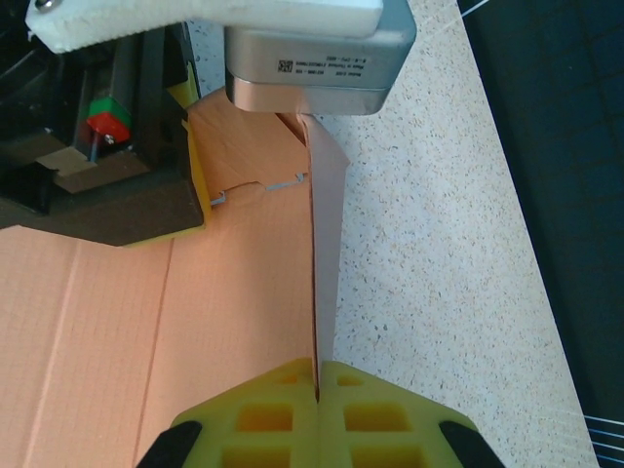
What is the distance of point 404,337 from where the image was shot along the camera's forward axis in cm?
27.9

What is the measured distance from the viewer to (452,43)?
0.380 m

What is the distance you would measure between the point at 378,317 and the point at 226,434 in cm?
21.5

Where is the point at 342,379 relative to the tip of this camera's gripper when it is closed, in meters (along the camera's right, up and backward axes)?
(0.005, 0.005, 0.012)

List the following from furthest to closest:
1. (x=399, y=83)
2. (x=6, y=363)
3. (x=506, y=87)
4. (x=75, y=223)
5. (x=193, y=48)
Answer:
1. (x=506, y=87)
2. (x=399, y=83)
3. (x=193, y=48)
4. (x=6, y=363)
5. (x=75, y=223)

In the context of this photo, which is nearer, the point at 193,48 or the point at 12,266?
the point at 12,266

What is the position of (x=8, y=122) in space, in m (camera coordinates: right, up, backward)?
(-0.057, 0.022, -0.071)

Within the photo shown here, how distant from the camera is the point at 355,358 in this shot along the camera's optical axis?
0.249m

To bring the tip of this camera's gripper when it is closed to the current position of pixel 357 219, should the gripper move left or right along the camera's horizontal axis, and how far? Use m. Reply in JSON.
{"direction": "right", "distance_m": 0.029}

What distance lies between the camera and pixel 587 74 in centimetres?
36.0

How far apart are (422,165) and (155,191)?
25.8 cm

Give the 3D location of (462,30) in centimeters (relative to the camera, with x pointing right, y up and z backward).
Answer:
(15.6, 21.7, -39.7)

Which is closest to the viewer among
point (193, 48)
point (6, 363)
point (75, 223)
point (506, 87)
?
point (75, 223)

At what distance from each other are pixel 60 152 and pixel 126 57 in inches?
1.09

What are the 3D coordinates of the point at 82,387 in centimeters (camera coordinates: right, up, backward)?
(-9.4, -6.1, -15.4)

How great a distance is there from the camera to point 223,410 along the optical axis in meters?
0.068

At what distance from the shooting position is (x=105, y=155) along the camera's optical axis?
0.081 meters

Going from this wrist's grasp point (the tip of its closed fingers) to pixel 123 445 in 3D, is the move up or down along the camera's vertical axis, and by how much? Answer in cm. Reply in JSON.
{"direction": "down", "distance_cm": 5.3}

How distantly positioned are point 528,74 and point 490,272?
212mm

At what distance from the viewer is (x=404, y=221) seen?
0.297 meters

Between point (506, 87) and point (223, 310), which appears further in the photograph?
point (506, 87)

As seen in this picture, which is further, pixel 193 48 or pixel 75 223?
pixel 193 48

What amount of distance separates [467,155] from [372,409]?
0.344m

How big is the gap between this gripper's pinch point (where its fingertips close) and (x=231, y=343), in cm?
6.8

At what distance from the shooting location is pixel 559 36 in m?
0.366

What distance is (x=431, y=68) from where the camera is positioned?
35.0 centimetres

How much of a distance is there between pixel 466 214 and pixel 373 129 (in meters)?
0.129
